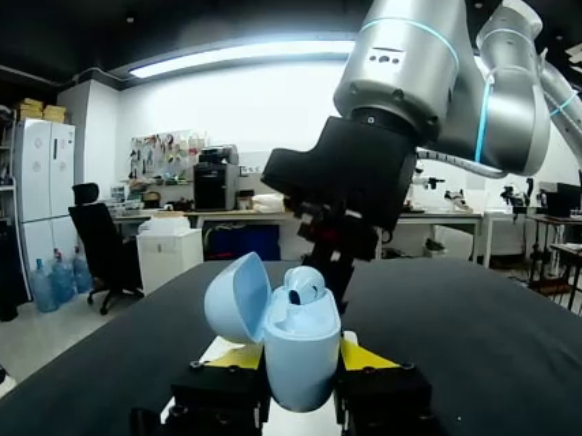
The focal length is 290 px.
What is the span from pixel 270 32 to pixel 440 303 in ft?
10.045

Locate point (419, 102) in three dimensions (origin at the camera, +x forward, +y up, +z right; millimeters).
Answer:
(178, 83, 89)

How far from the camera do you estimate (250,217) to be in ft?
8.398

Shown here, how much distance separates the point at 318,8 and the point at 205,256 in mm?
2858

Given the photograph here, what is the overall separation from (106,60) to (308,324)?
13.483 ft

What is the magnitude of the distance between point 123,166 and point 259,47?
91.61 inches

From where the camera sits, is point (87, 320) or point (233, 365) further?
point (87, 320)

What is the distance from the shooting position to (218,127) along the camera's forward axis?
10.308 ft

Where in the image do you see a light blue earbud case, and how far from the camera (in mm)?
(304, 337), 86 mm

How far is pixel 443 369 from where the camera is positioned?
0.737 feet

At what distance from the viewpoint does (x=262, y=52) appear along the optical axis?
268.4cm

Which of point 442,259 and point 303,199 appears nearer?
point 303,199

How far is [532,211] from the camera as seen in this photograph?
224.7cm

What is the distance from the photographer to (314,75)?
2964 millimetres

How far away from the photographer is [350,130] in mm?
197

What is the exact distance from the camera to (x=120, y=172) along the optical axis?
337.5 cm

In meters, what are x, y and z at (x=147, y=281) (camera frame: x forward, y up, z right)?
(2.148, -0.513, -1.199)
